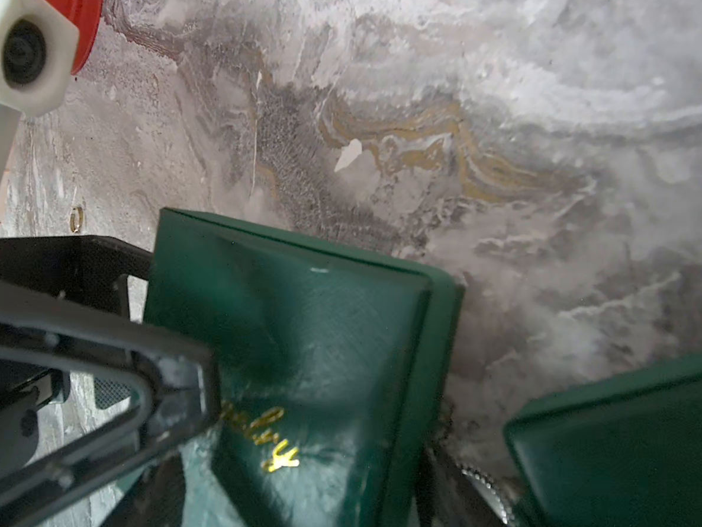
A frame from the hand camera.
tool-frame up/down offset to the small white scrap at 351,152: 5.1 cm up.
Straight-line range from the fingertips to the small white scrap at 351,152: 9.2 cm.
